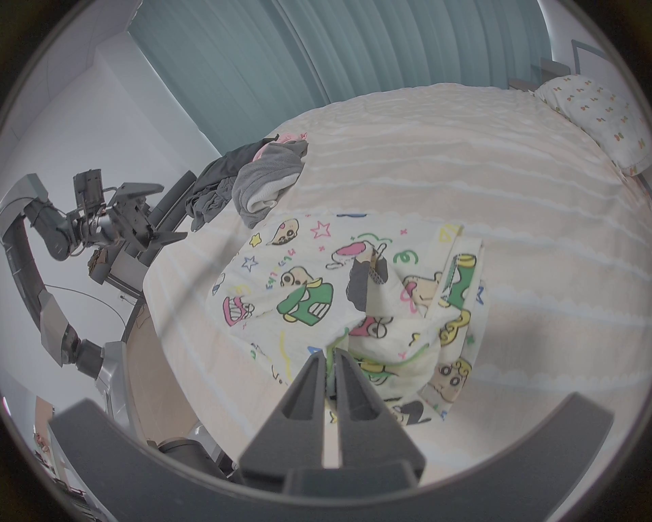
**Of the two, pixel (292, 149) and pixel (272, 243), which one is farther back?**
pixel (292, 149)

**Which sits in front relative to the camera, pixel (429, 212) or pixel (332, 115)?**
pixel (429, 212)

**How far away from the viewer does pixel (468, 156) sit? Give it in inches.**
8.8

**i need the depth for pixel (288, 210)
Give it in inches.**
13.0

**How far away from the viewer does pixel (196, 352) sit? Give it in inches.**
9.0

